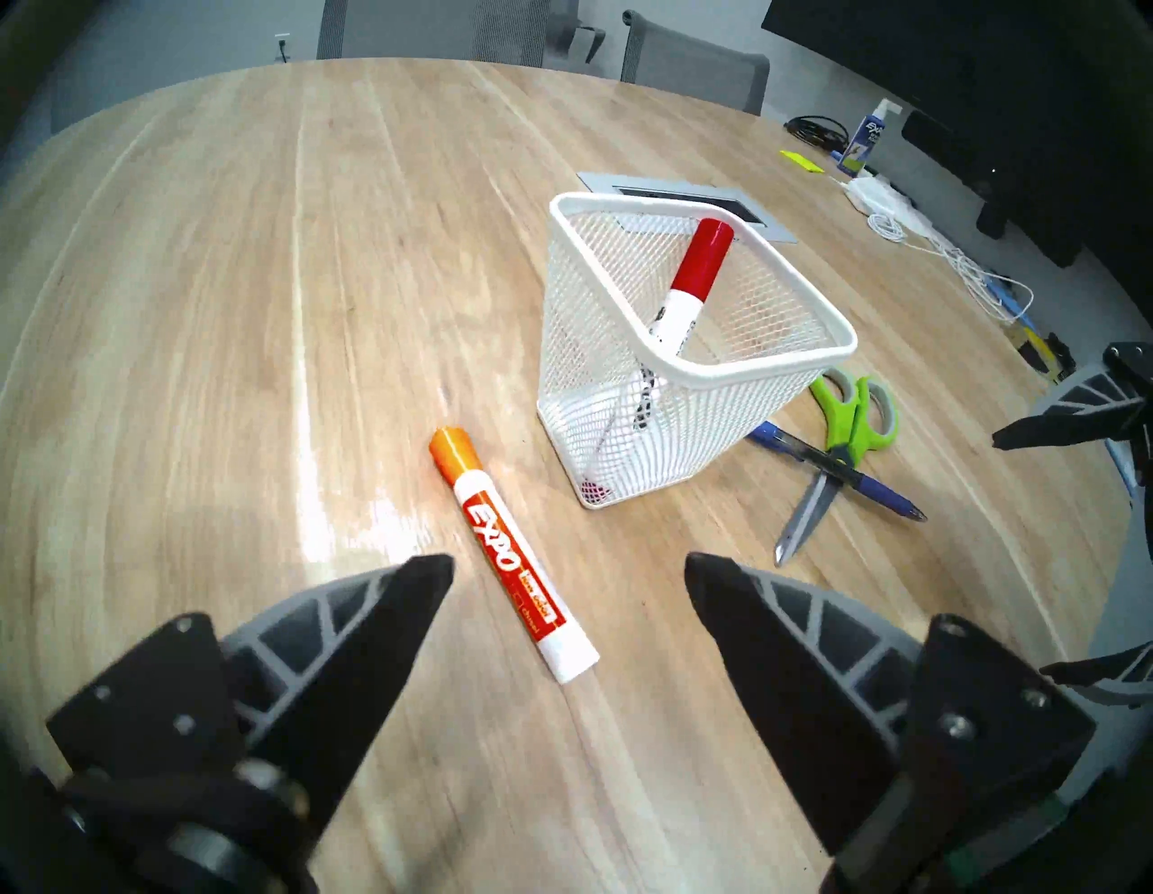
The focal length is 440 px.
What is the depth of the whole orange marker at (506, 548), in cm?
18.5
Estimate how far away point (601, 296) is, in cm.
13.0
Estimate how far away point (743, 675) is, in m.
0.090
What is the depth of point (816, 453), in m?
0.256
